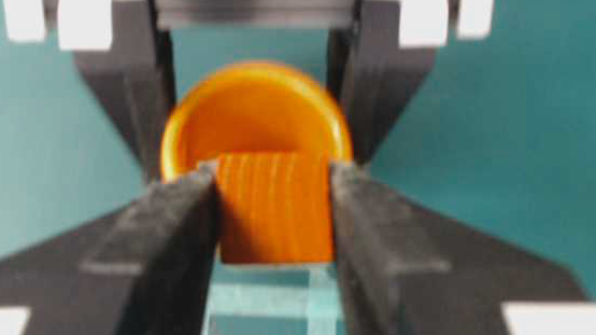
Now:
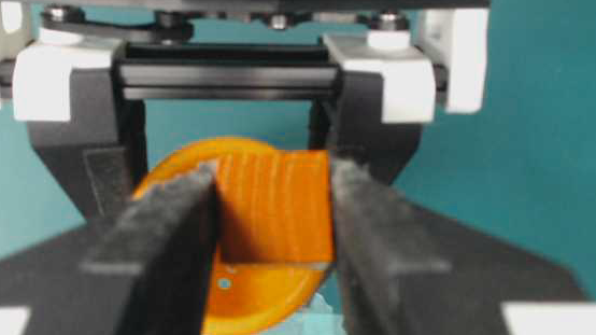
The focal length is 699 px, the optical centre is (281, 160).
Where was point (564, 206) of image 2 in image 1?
[567, 184]
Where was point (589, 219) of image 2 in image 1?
[591, 197]
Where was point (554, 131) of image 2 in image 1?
[557, 110]
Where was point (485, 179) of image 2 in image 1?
[488, 157]
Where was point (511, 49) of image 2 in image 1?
[514, 28]
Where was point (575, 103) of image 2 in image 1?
[577, 83]
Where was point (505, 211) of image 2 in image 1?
[508, 189]
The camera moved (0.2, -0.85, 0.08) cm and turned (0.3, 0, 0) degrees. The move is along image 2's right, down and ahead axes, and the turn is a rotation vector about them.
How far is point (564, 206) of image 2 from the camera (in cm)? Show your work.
Same point in image 1: (567, 184)
Lens distortion: small
Corrected for the turn = (567, 184) rotated by (-0.3, 0, 0) degrees = (567, 188)
Disparity in y = 188 − 206 = -18 px
Pixels from centre = 188 − 160 = 28 px
Depth = (focal length × move down − pixels from centre × move ahead) / disparity = (699 × (-0.85) − 28 × 0.08) / (-18) = (-594.15 − 2.24) / (-18) = -596.39 / (-18) = 33.1 cm
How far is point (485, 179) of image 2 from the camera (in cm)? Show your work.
Same point in image 1: (488, 157)
Lens distortion: small
Corrected for the turn = (488, 157) rotated by (-0.3, 0, 0) degrees = (488, 161)
Disparity in y = 161 − 179 = -18 px
Pixels from centre = 161 − 160 = 1 px
Depth = (focal length × move down − pixels from centre × move ahead) / disparity = (699 × (-0.85) − 1 × 0.08) / (-18) = (-594.15 − 0.08) / (-18) = -594.23 / (-18) = 33.0 cm
